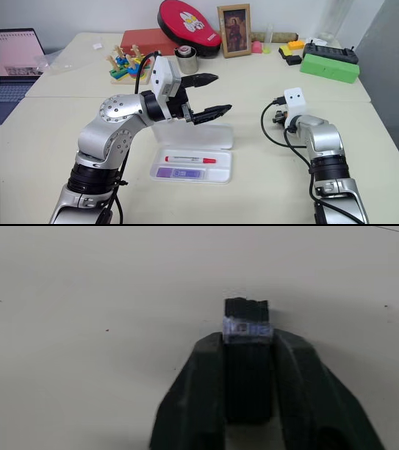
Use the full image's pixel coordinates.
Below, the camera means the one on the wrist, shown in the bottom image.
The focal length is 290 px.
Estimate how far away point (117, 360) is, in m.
0.099
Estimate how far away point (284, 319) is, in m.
0.109
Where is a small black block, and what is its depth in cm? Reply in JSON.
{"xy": [246, 359], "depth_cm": 8.9}
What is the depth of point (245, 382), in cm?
8.8
